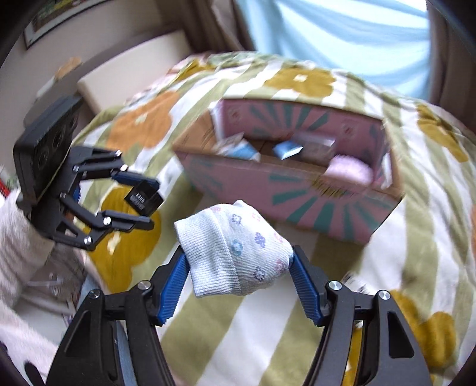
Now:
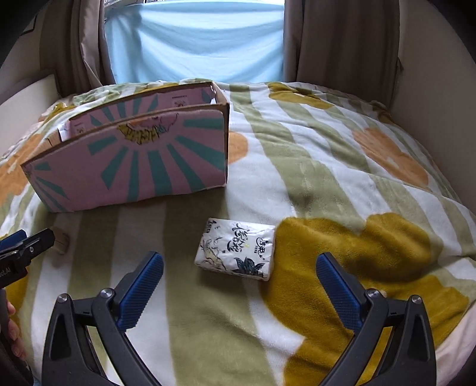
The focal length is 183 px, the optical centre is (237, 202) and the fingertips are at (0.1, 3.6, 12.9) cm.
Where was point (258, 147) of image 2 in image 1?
[402, 205]
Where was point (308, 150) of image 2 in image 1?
[434, 223]
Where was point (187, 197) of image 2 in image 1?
[337, 240]
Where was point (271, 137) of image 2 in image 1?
[413, 193]
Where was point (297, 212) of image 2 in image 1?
[400, 286]
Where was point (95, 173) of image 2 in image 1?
[266, 191]
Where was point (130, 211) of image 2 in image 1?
[285, 228]
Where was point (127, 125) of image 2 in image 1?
[318, 179]
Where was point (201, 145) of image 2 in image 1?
[368, 215]
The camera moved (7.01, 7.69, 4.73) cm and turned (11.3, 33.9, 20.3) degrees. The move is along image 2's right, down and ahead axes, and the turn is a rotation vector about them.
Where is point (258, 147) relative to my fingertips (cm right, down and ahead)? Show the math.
Match in image 1: (402, 205)
Lens distortion: too large to triangulate
Estimated depth: about 27.8 cm
Right of the camera: about 3.2 cm
Down from the camera: about -8.7 cm
Offset = (right, down, depth) - fingertips = (3.2, -8.7, 27.8) - (0.1, 3.6, 12.9) = (3.1, -12.3, 14.9) cm
Would closing now pinch that exact spot? no
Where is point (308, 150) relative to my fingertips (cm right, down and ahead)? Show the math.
Match in image 1: (434, 223)
Lens distortion: too large to triangulate
Estimated depth: about 28.3 cm
Right of the camera: about 11.8 cm
Down from the camera: about -8.8 cm
Offset = (right, down, depth) - fingertips = (11.8, -8.8, 28.3) - (0.1, 3.6, 12.9) = (11.7, -12.4, 15.4) cm
Would closing now pinch that exact spot? no
